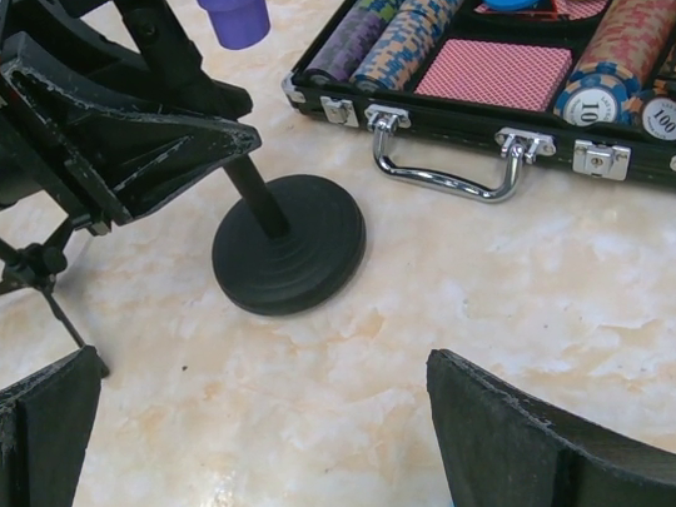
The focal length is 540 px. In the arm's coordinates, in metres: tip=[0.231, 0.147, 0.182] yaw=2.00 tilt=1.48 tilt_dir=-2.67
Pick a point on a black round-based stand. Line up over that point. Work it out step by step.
Black round-based stand: at (282, 274)
Spot straight below the gripper: (395, 499)
Offset right in the picture ≈ -0.054 m
Offset up in the picture ≈ 0.142 m
Picture right, in the arm's axes = (cos(yaw), sin(yaw)) = (cos(2.00), sin(2.00)) = (-0.416, 0.909)
Picture up, in the arm's axes = (-sin(yaw), cos(yaw)) = (-0.909, -0.416)
Move = offset right × picture right + offset up × picture up = -0.054 × (-0.416, 0.909) + 0.142 × (-0.909, -0.416) = (-0.107, -0.108) m
Target = tip + move = (0.231, 0.147) + (-0.107, -0.108) = (0.124, 0.039) m
Distance to move = √((-0.107)² + (-0.108)²) = 0.152 m
Lined up already (within 0.02 m)? 0.152 ≥ 0.02, so no
